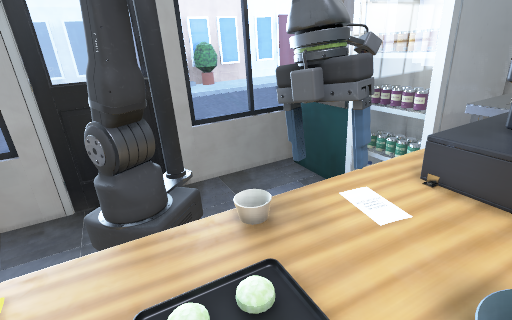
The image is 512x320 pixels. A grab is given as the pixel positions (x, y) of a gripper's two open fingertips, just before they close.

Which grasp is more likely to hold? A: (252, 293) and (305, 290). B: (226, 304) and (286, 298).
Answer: B

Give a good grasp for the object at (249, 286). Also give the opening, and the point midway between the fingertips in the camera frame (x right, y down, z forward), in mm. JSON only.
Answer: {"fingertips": [[229, 304], [283, 298]], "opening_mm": 69, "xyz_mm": [1, 176, 357]}

